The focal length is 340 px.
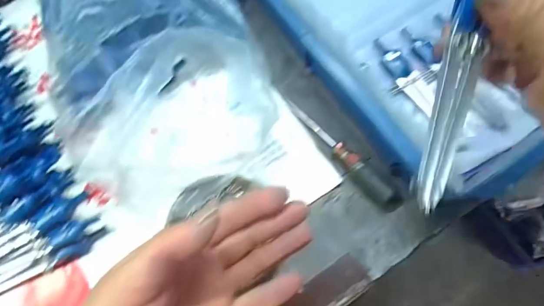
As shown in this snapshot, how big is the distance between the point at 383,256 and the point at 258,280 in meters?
0.17

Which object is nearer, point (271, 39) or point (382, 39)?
point (382, 39)

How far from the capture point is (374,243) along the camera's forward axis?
1.109 ft

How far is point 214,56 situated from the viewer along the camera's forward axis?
1.286 feet

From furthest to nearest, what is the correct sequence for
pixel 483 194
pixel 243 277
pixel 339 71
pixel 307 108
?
pixel 307 108
pixel 339 71
pixel 483 194
pixel 243 277

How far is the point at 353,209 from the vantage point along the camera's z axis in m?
0.35

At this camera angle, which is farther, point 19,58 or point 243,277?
point 19,58

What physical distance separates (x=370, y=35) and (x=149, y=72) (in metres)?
0.23

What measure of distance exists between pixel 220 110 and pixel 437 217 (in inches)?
10.04

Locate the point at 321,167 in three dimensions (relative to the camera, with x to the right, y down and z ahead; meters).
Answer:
(0.054, 0.016, 0.363)

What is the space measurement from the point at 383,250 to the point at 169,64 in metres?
0.30

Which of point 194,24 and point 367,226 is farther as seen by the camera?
point 194,24

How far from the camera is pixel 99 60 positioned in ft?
1.26

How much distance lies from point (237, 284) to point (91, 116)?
243mm

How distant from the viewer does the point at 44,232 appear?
33.7 cm

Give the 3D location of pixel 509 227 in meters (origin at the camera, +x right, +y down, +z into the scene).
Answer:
(0.557, 0.175, 0.786)

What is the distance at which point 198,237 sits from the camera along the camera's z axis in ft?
0.55

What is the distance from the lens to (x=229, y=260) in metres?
0.21

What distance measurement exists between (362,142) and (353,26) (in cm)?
12.3

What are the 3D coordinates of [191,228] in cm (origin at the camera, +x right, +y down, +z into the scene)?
(-4.0, 3.7, 16.7)

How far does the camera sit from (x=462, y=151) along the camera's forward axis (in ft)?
1.14

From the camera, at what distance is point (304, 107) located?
15.64 inches

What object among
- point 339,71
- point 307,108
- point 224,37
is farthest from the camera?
point 307,108
